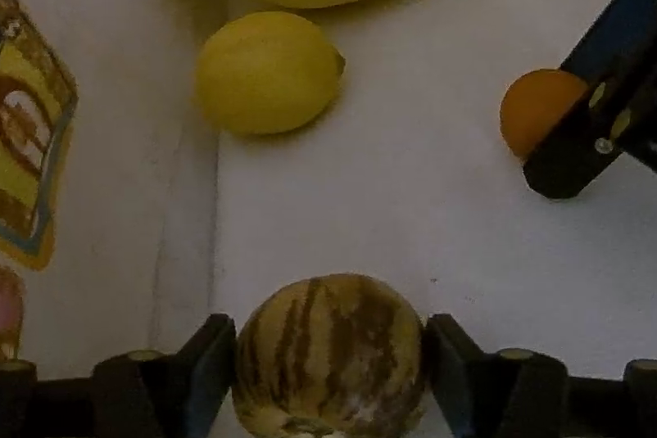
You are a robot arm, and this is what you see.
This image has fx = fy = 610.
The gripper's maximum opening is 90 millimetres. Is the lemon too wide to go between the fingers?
no
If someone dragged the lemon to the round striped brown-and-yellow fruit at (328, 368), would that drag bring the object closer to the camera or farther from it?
closer
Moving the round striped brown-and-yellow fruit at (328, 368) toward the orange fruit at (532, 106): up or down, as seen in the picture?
up
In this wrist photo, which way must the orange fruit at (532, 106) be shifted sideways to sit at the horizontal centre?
left
